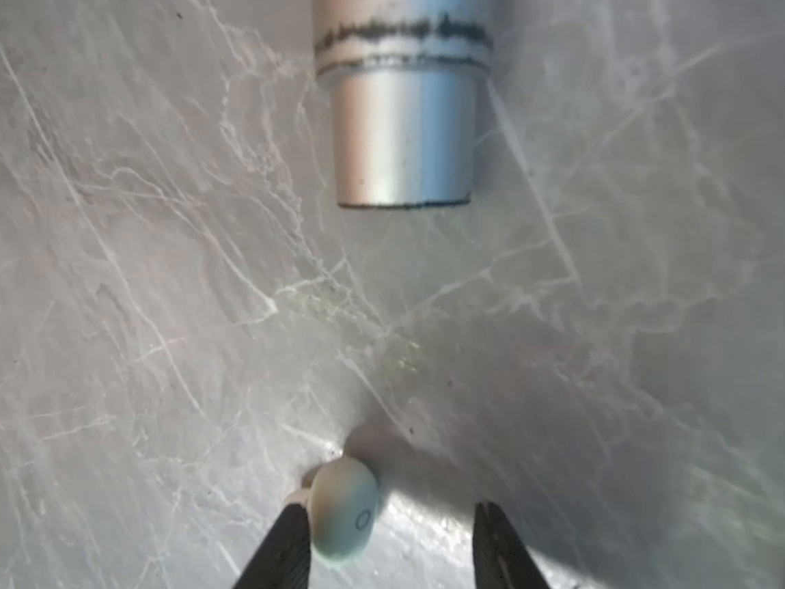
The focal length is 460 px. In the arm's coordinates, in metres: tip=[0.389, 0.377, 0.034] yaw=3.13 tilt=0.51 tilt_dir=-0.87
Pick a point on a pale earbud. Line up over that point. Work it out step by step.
Pale earbud: at (345, 517)
Where the gripper would land: (405, 489)
Gap right in the image: about -0.010 m
Gap up in the image: about -0.002 m
Image right, in the arm's axes = (cos(yaw), sin(yaw)) = (cos(3.13), sin(3.13)) = (-1.000, 0.012)
Image up, in the arm's axes = (-sin(yaw), cos(yaw)) = (-0.012, -1.000)
Move = gap right * image right + gap up * image up = -0.010 * (-1.000, 0.012) + (-0.002) * (-0.012, -1.000) = (0.010, 0.002) m
Target = tip + move = (0.389, 0.377) + (0.010, 0.002) = (0.399, 0.379) m
Length of the move = sqrt(0.010^2 + 0.002^2) = 0.010 m
Already lined up (within 0.02 m)? 0.010 < 0.02, so yes
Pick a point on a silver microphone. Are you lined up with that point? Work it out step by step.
Silver microphone: at (403, 80)
Where the gripper would land: (405, 489)
Gap right in the image: about 0.009 m
Gap up in the image: about 0.078 m
Image right, in the arm's axes = (cos(yaw), sin(yaw)) = (cos(3.13), sin(3.13)) = (-1.000, 0.012)
Image up, in the arm's axes = (-sin(yaw), cos(yaw)) = (-0.012, -1.000)
Move = gap right * image right + gap up * image up = 0.009 * (-1.000, 0.012) + 0.078 * (-0.012, -1.000) = (-0.010, -0.078) m
Target = tip + move = (0.389, 0.377) + (-0.010, -0.078) = (0.379, 0.299) m
Length of the move = sqrt((-0.010)^2 + (-0.078)^2) = 0.079 m
Lined up (within 0.02 m)? 0.079 >= 0.02, so no
